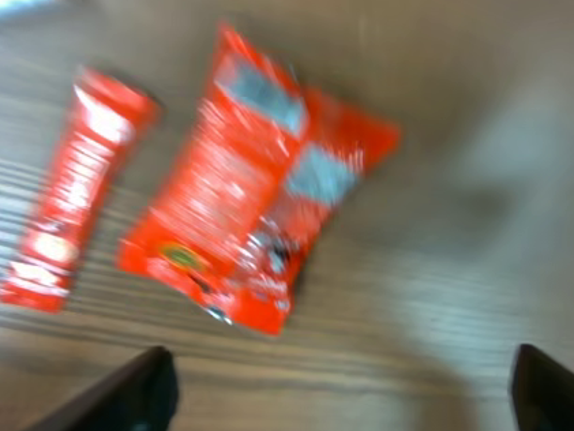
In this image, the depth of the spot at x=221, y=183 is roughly 10.2 inches.
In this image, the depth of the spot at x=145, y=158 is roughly 10.9 inches.
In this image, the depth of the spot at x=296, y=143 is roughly 9.9 inches.
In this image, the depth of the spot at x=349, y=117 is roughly 10.7 inches.
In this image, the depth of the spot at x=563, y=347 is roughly 15.5 inches.
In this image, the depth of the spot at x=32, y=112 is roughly 10.2 inches.
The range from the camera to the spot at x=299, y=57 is 10.4 inches.
